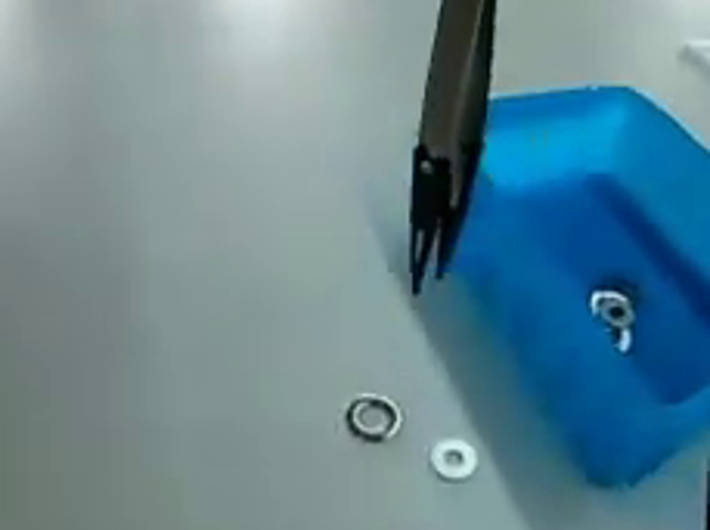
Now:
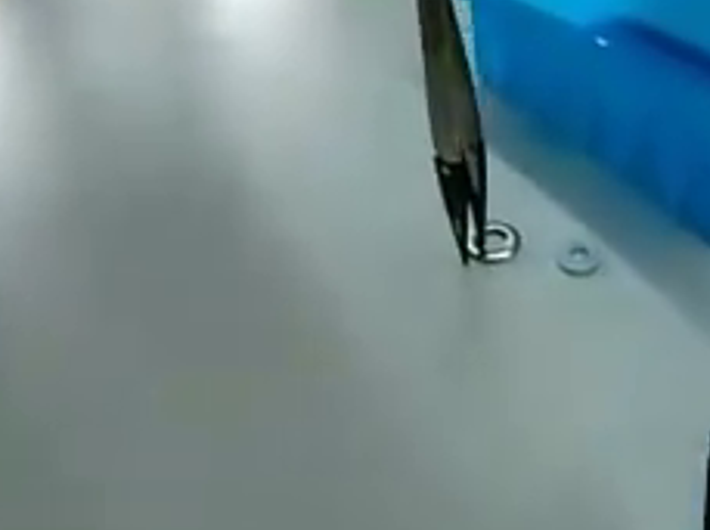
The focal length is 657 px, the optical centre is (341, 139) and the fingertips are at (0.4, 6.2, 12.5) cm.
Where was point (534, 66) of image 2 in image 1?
[480, 237]
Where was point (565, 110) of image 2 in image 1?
[501, 289]
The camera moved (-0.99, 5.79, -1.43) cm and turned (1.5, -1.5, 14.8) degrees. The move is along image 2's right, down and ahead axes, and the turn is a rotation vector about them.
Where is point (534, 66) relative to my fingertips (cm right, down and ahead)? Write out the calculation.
In image 1: (480, 237)
Lens distortion: small
Without the rotation = (480, 237) rotated by (-1.5, 1.5, -14.8) degrees = (521, 214)
Disparity in y = 214 - 66 = 148 px
Pixels from centre = 214 - 139 = 75 px
Depth = (focal length * move down - pixels from centre * move ahead) / disparity = (657 * 5.79 - 75 * (-1.43)) / 148 = (3804.03 - (-107.25)) / 148 = 3911.28 / 148 = 26.4 cm
Right of the camera ≈ 8.0 cm
Down from the camera ≈ -3.0 cm
From the fingertips = (right, down, depth) - fingertips = (8.0, -3.0, 26.4) - (0.4, 6.2, 12.5) = (7.6, -9.2, 13.9) cm
Between the fingers? no
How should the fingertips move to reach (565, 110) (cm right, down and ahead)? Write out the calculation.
In image 1: (501, 289)
Lens distortion: small
Without the rotation = (501, 289) rotated by (-1.5, 1.5, -14.8) degrees = (556, 259)
Disparity in y = 259 - 110 = 149 px
Pixels from centre = 259 - 139 = 120 px
Depth = (focal length * move down - pixels from centre * move ahead) / disparity = (657 * 5.79 - 120 * (-1.43)) / 149 = (3804.03 - (-171.6)) / 149 = 3975.63 / 149 = 26.7 cm
Right of the camera ≈ 9.5 cm
Down from the camera ≈ -1.2 cm
From the fingertips = (right, down, depth) - fingertips = (9.5, -1.2, 26.7) - (0.4, 6.2, 12.5) = (9.1, -7.4, 14.2) cm
Between the fingers? no
